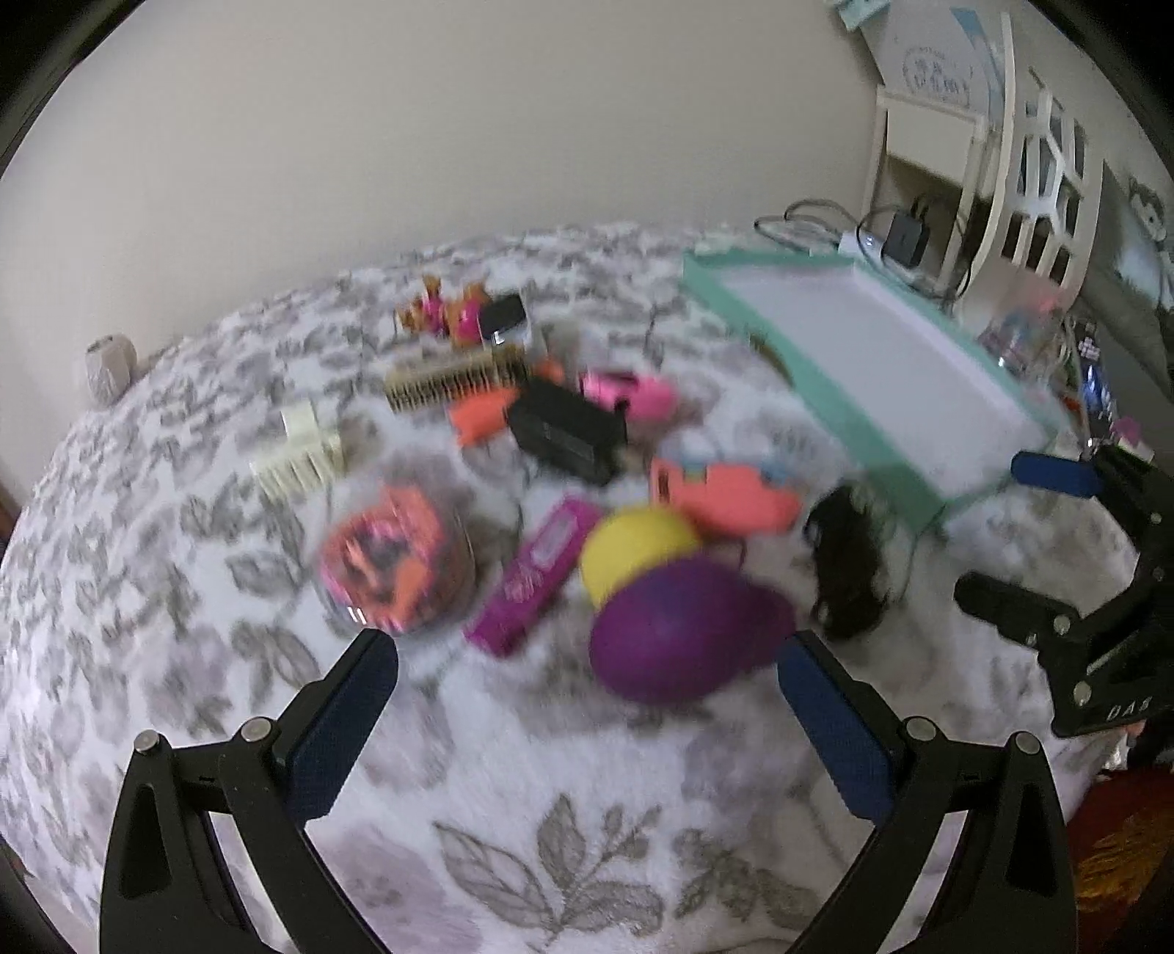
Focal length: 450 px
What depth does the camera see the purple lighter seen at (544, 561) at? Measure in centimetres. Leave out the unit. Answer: 18.1
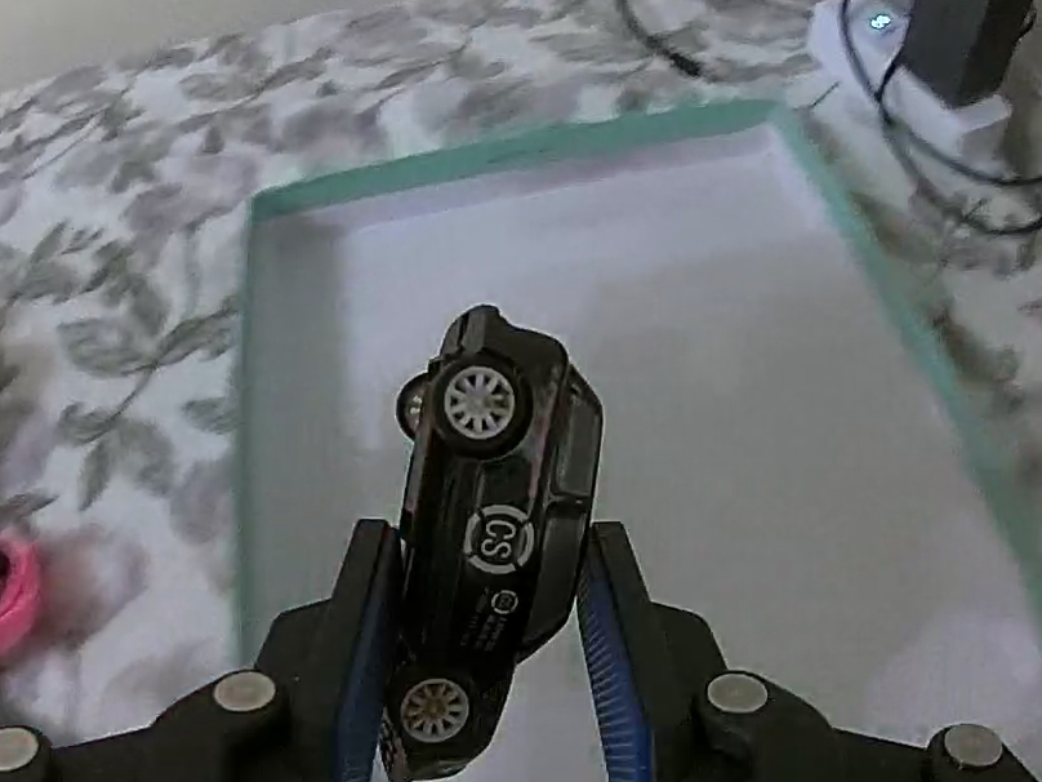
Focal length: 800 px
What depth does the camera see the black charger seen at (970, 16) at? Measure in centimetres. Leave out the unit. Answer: 27.0
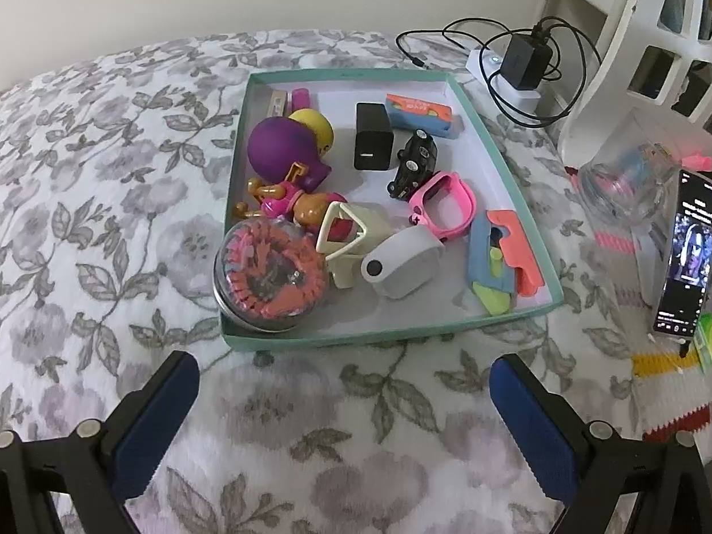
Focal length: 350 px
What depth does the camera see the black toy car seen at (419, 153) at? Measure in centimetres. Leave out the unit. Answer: 26.9
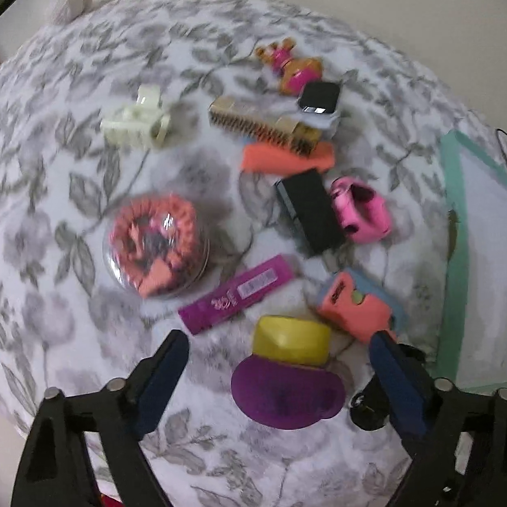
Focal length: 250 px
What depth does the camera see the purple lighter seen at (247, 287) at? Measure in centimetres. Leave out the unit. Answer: 15.6
